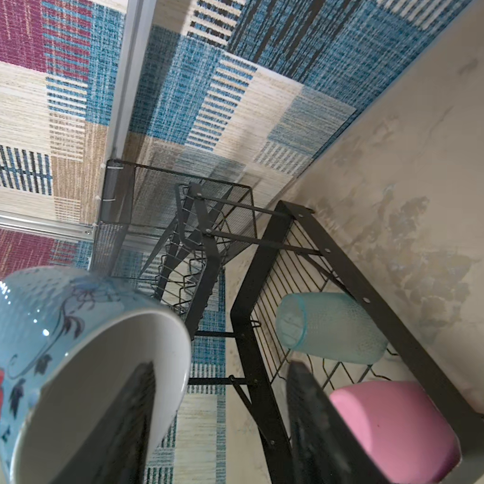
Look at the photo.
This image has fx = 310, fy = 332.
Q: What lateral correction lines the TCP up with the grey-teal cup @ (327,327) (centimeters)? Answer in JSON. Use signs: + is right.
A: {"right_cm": 12.1}
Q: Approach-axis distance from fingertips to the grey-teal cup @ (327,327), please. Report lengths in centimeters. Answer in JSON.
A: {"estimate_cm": 19.7}
